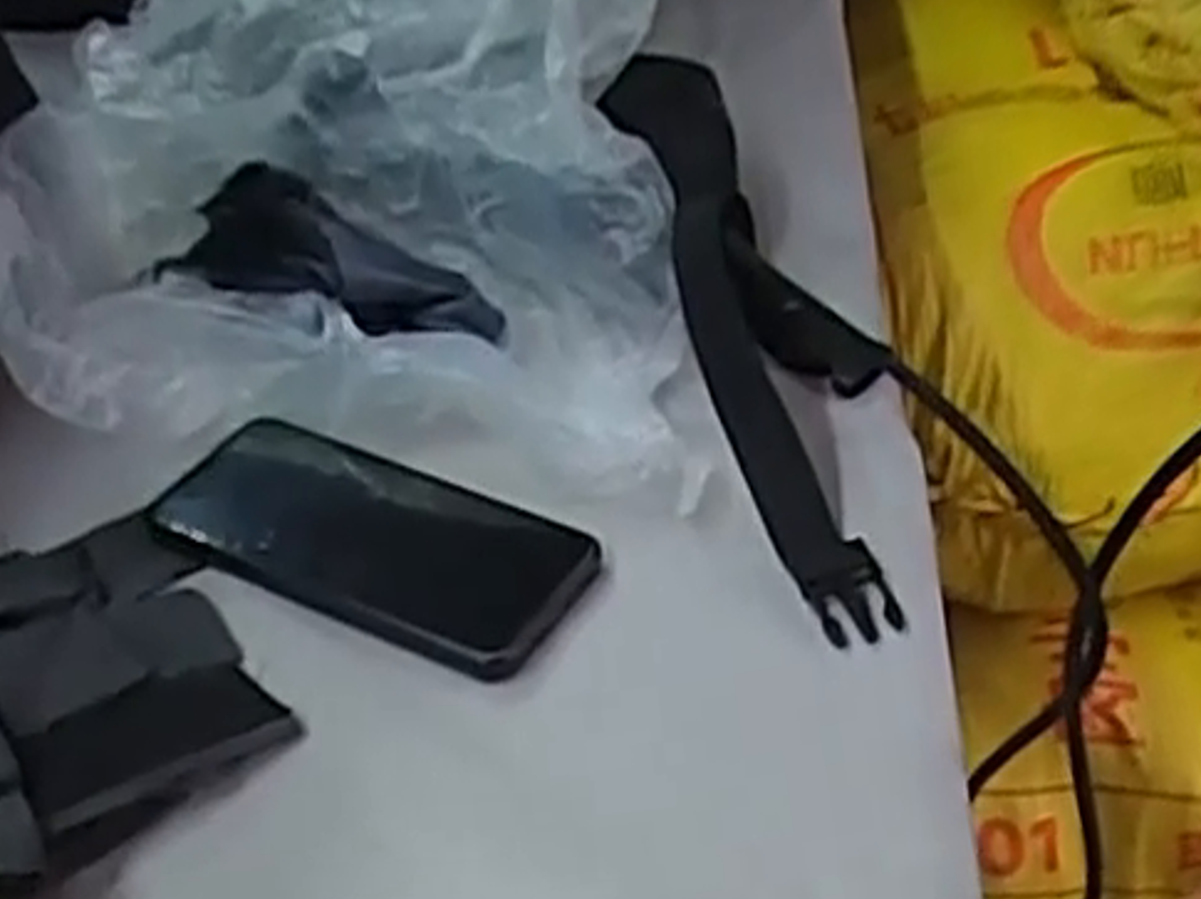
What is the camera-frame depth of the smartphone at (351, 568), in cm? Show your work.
Edges: (188, 471), (561, 622)
Real span across the view ≈ 15.1 cm
Apparent span = sqrt((561 - 188)^2 + (622 - 471)^2) = 402 px
Focal length ≈ 1630 px
Distance = focal length * real span / apparent span = 1630 * 15.1 / 402 = 61.2 cm
